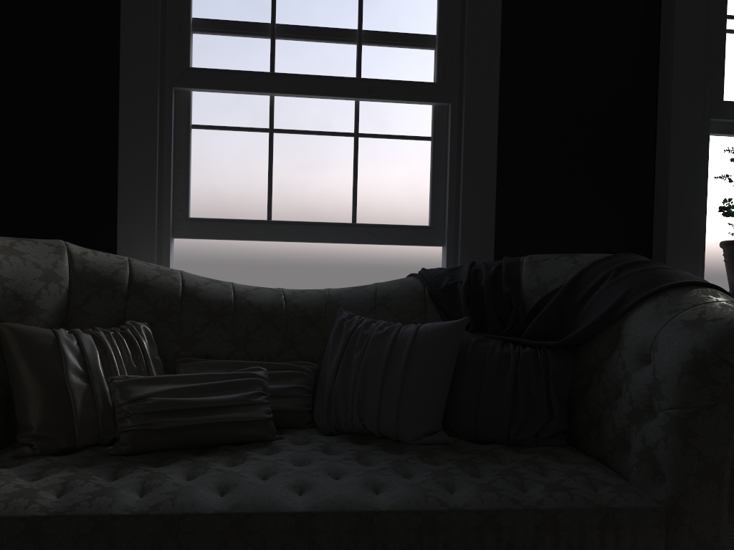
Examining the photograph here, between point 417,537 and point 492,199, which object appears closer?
point 417,537

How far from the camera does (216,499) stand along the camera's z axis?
1.68 m

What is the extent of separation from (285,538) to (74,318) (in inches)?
50.7

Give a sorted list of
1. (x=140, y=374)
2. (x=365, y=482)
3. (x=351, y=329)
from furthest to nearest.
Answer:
1. (x=351, y=329)
2. (x=140, y=374)
3. (x=365, y=482)

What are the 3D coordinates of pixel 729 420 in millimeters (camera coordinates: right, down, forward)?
(985, 360, 1728)

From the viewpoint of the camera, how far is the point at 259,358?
253 cm

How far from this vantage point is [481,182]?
3.20 metres

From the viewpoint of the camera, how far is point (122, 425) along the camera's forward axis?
1.97m

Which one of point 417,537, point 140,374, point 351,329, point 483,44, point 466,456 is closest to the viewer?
point 417,537

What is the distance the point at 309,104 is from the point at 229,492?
2092 mm

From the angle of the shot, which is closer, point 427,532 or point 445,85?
point 427,532

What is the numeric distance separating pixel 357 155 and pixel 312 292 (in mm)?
878

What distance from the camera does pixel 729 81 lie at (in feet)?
11.2

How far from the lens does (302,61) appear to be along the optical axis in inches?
124

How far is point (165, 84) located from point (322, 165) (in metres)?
0.84

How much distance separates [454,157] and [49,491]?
233 cm

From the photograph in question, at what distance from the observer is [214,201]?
316 centimetres

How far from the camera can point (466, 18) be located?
3.18 meters

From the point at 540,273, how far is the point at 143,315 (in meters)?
1.57

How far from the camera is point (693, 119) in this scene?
3.33 meters

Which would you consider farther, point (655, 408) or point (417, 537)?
point (655, 408)

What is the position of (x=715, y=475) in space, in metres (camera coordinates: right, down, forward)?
(0.95, 0.51, 1.73)

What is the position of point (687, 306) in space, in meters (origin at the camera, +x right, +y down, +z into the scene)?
(0.99, 0.06, 1.96)
